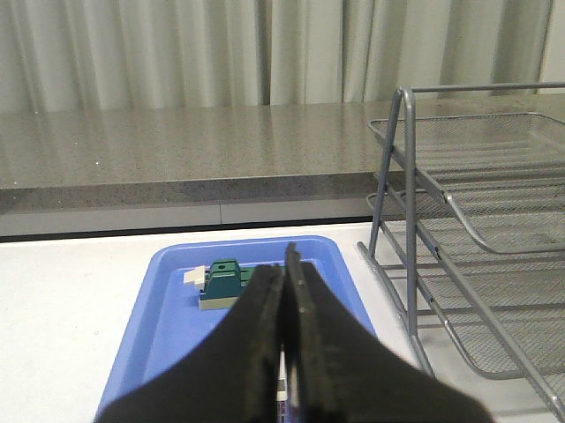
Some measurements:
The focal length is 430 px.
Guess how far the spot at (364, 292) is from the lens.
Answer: 0.580 m
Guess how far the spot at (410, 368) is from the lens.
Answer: 0.064 m
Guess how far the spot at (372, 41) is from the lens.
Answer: 1.270 m
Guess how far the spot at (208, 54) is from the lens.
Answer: 1.244 m
